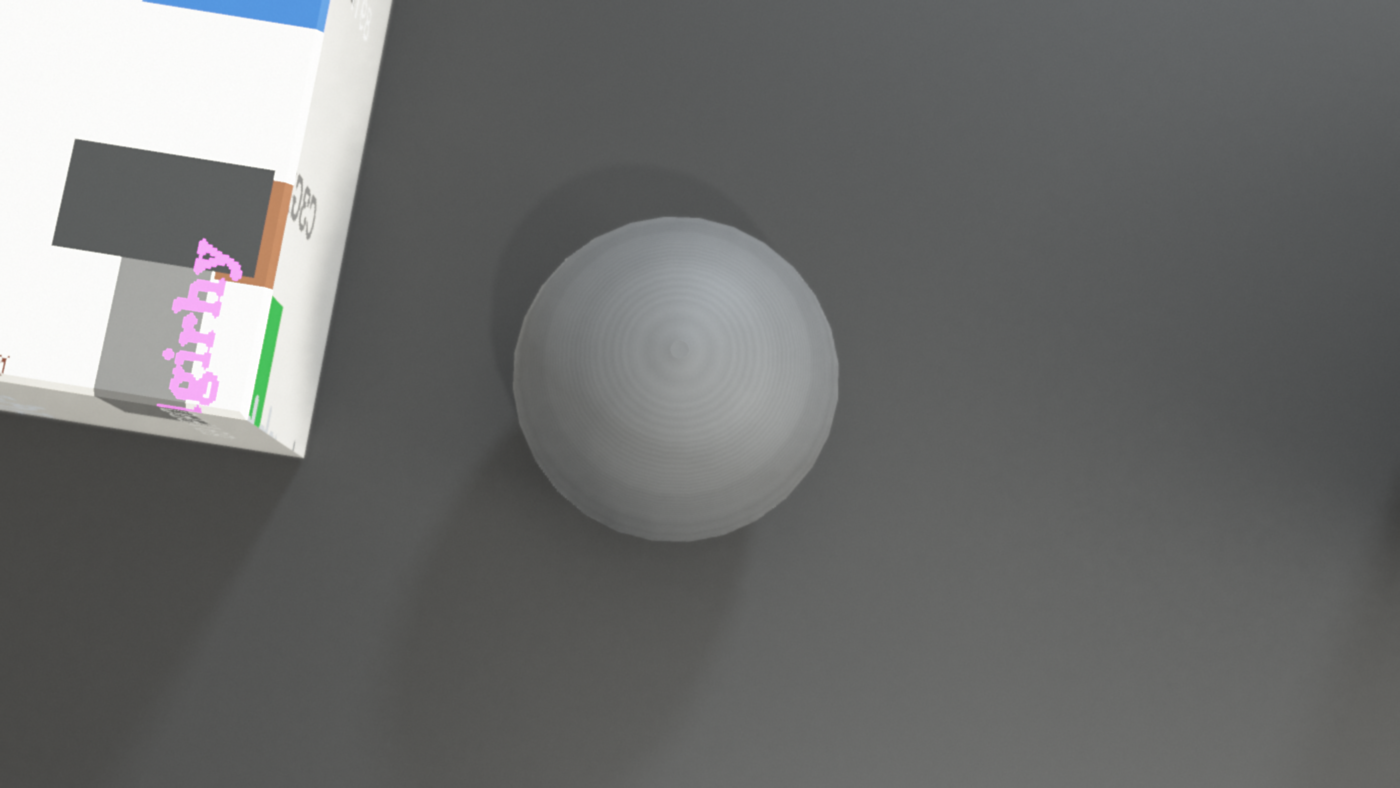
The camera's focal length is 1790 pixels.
Could you estimate how far the spot at pixel (1140, 179) is from the camera? No need to be exact. Answer in a sentence.
It's roughly 247 mm from the lens.
What depth does the camera see the ball seen at (675, 379) at? No need to be exact. Answer in a sentence.
It's about 200 mm away.
Camera distance of the spot at pixel (1315, 132)? No need to be exact. Tell me briefly.
Maybe 249 mm.
Give me the range from the camera to the spot at pixel (1361, 317). No need to be exact. Tell me briefly.
Roughly 245 mm.
